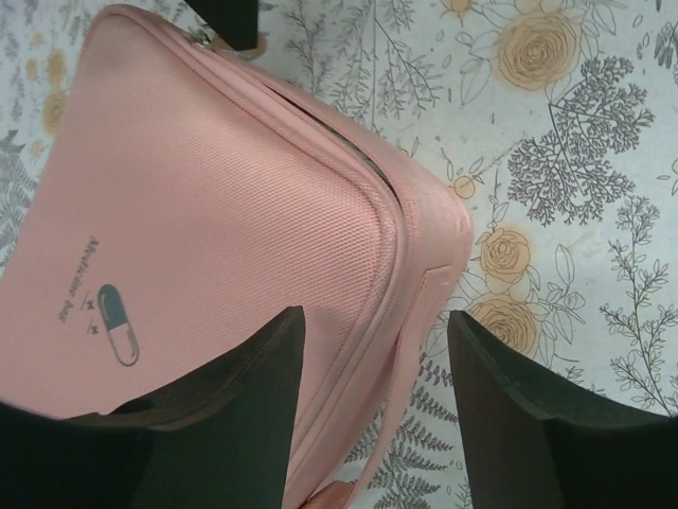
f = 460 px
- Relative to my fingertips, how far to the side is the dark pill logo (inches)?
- left by 4.8 in
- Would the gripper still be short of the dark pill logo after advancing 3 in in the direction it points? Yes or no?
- no
